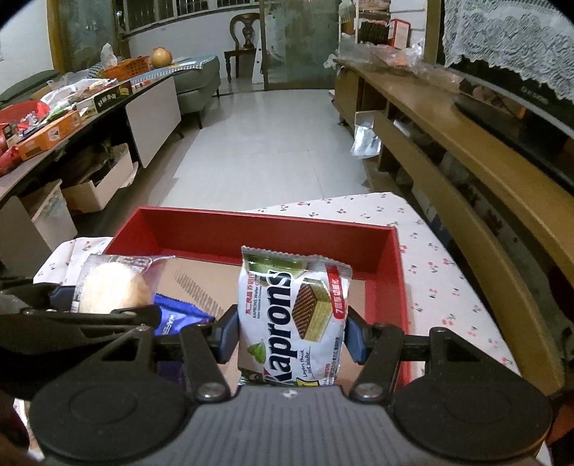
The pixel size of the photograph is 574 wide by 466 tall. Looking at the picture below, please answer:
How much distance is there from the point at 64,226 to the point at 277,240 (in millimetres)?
636

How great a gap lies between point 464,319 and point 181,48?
12.839 ft

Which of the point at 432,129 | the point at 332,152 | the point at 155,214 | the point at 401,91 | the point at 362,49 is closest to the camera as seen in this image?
the point at 155,214

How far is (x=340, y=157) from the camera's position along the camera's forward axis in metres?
1.109

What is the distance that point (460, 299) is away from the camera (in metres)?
0.263

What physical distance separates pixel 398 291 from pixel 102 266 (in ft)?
0.744

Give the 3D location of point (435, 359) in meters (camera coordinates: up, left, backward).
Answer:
(-0.032, -0.043, -0.065)

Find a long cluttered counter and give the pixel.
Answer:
(54, 122)

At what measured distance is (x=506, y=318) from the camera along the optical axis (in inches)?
9.07

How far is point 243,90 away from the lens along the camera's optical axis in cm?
218.1

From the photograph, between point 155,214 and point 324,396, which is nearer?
point 324,396

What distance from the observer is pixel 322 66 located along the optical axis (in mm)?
2069

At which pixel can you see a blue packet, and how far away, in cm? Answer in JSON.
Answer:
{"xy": [179, 317], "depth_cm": 23.9}

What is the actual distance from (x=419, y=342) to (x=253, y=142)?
130.8 centimetres

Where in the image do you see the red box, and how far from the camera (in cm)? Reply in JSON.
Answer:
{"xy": [251, 215], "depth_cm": 26.0}

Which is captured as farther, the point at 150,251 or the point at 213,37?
the point at 213,37

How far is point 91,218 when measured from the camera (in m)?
0.643

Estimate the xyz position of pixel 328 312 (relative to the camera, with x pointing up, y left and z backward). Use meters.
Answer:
(-0.028, -0.017, -0.118)

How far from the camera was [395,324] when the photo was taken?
190 millimetres

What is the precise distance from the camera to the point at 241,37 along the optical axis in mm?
2577
